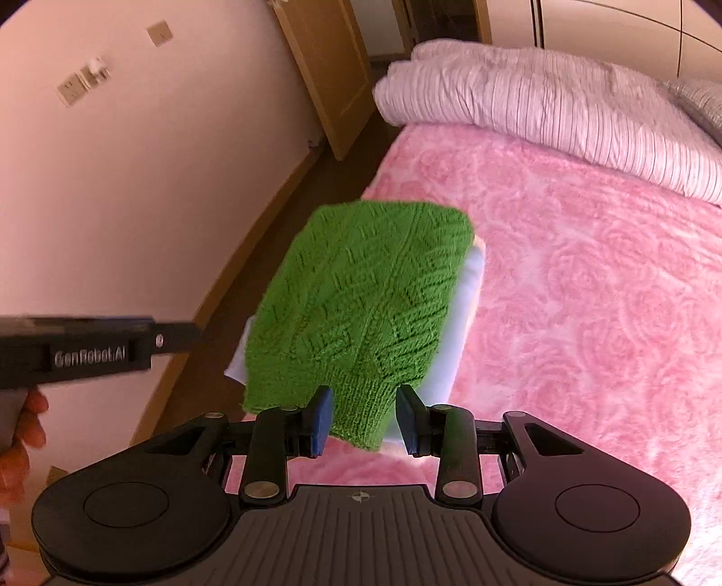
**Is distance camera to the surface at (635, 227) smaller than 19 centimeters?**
nope

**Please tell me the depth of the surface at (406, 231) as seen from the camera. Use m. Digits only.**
0.366

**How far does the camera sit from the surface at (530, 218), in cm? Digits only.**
50.6

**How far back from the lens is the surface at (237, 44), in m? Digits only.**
1.003

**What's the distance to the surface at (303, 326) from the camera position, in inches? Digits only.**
12.7

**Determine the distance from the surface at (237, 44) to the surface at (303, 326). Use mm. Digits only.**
1397

